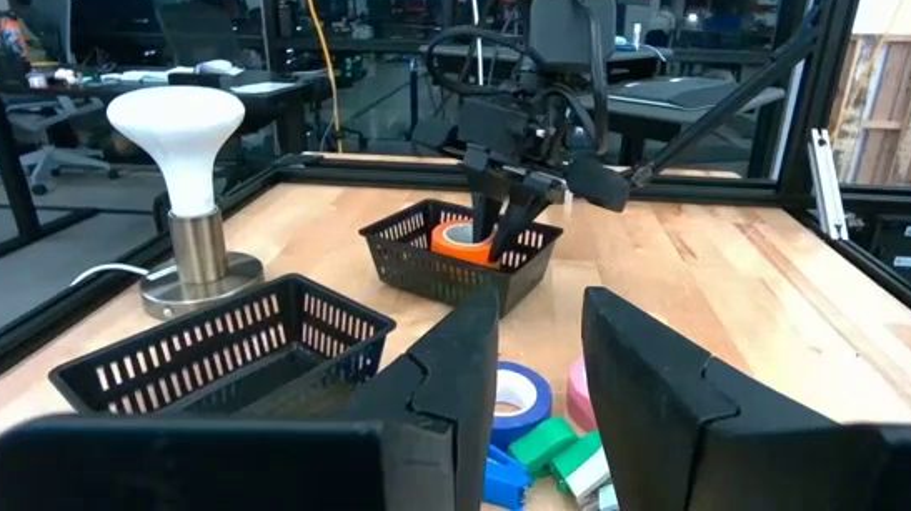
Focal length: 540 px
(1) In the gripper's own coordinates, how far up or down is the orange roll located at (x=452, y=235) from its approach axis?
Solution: The TCP, moving up or down in the tool frame to center on the orange roll located at (x=452, y=235), needs to go 13.1 cm down.
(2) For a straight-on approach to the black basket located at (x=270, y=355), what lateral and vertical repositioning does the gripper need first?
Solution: 16.8 cm to the left and 17.1 cm down should do it.
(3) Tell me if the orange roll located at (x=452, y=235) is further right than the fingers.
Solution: no
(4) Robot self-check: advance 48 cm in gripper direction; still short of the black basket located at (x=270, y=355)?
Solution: no
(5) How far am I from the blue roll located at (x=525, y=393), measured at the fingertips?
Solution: Around 25.3 cm to the blue roll located at (x=525, y=393).
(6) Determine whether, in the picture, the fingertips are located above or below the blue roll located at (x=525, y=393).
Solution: In the picture, the fingertips are above the blue roll located at (x=525, y=393).
